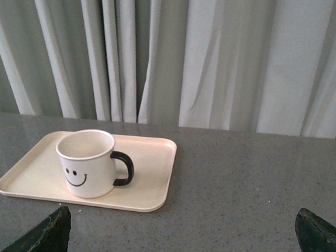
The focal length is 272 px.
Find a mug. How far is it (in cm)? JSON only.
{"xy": [86, 163], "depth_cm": 41.0}
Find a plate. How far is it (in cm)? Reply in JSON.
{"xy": [146, 172], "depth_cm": 52.3}
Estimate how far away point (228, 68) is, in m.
0.58
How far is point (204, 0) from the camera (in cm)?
49.7
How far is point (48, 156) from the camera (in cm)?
57.6
